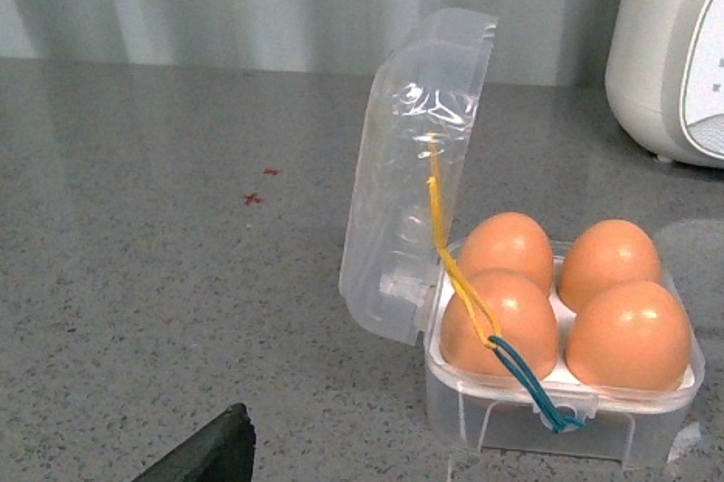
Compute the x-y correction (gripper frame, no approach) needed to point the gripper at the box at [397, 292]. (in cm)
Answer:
2.5 centimetres to the left / 2.8 centimetres down
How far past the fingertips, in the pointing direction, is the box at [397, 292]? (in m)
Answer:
0.095 metres
